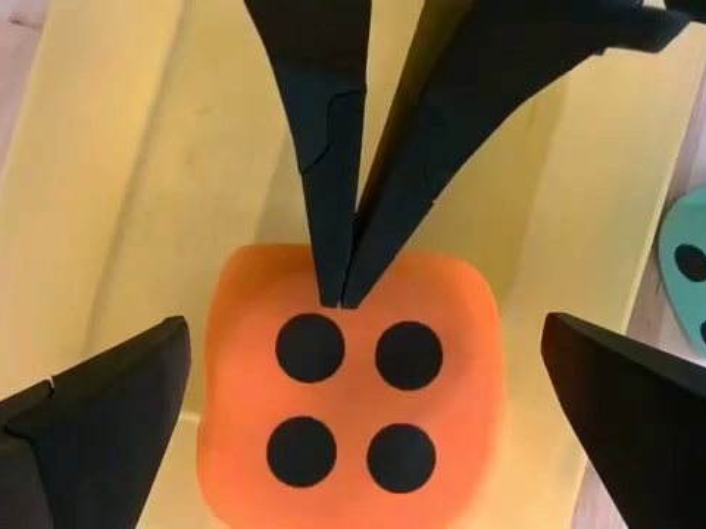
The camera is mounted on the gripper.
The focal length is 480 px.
What depth does the camera see pixel [337, 326] at?
A. 17.8 centimetres
B. 25.7 centimetres
C. 12.3 centimetres
C.
Find the depth of the orange-red die seen at [352, 384].
A. 12.4 centimetres
B. 20.9 centimetres
A.
From the camera's point of view, is pixel [122, 466] or pixel [172, 77] farther away?
A. pixel [172, 77]
B. pixel [122, 466]
A.
Hey, which is nearer the camera, pixel [327, 275] or pixel [94, 102]?
A. pixel [94, 102]
B. pixel [327, 275]
B.
Tell me how far into the scene pixel [121, 269] sits, measured from the camera.
A. 11.9 centimetres
B. 19.6 centimetres
B.
how far away is pixel [75, 281] from the camera in this shot
A. 9.2 centimetres
B. 19.1 centimetres
B.
